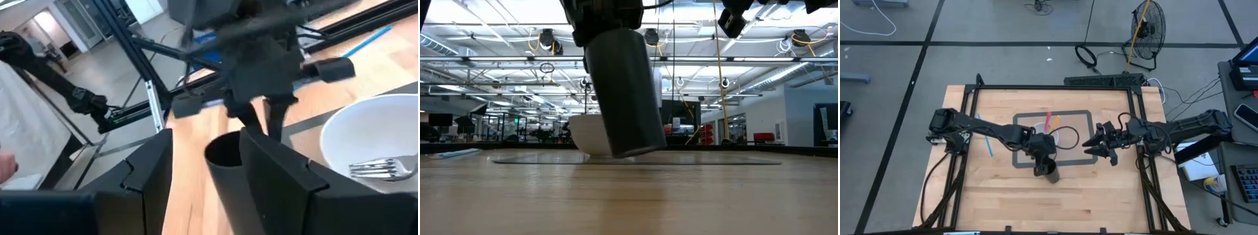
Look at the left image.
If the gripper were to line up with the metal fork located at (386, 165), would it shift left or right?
right
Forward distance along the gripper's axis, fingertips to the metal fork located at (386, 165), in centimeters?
around 16.4 centimeters
